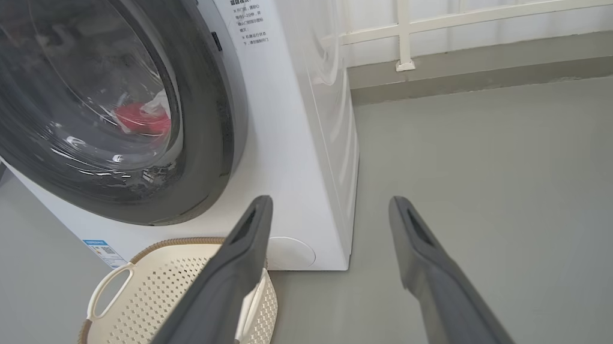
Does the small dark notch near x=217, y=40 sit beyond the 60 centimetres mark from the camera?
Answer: No.
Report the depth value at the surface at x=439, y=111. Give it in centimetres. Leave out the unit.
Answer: 103.1
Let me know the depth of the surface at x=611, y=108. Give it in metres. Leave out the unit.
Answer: 0.802
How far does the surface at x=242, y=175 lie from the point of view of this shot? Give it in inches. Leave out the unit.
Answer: 18.1
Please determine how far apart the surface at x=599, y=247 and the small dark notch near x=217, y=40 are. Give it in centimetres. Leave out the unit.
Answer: 71.6
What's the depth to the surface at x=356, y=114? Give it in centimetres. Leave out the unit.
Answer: 115.1
